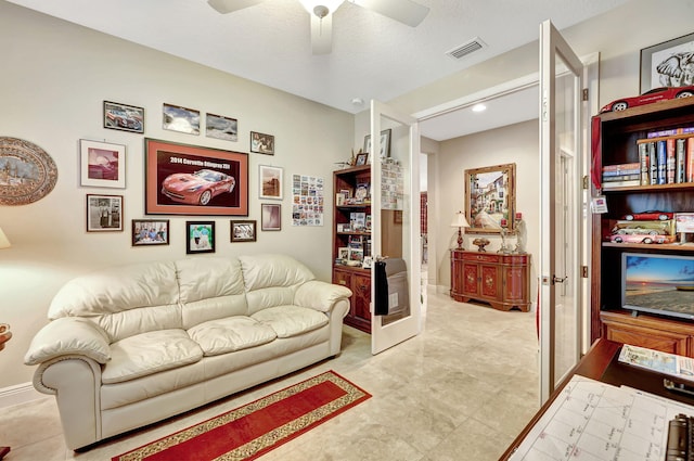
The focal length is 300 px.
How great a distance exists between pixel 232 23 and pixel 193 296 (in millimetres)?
2305

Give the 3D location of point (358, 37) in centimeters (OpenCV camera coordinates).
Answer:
(10, -164, 253)

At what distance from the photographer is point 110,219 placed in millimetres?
2525

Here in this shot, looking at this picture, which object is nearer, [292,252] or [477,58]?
[477,58]

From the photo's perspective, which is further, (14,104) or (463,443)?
(14,104)

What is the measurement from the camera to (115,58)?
2527 mm

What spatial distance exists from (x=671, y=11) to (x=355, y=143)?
3100mm

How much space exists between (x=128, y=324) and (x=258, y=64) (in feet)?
8.54

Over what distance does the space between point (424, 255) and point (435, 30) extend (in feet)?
24.7

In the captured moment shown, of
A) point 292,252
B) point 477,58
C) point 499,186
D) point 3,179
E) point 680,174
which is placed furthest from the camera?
point 499,186

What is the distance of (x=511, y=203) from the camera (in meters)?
4.69

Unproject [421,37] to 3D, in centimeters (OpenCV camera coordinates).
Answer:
(63, -163, 251)

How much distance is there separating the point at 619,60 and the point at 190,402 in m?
3.83

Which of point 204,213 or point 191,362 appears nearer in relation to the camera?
point 191,362

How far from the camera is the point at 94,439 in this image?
1707 millimetres

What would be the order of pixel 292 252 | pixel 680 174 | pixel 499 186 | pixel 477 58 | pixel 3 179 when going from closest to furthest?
1. pixel 680 174
2. pixel 3 179
3. pixel 477 58
4. pixel 292 252
5. pixel 499 186

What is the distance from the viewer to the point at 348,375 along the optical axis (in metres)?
2.52

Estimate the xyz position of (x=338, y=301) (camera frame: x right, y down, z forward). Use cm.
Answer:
(-8, 67, 283)

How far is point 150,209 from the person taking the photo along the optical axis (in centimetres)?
271

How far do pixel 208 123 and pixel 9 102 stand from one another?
4.49ft

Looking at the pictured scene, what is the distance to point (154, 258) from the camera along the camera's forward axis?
2.76 m

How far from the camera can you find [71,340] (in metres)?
1.64

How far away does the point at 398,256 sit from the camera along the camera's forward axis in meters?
3.26
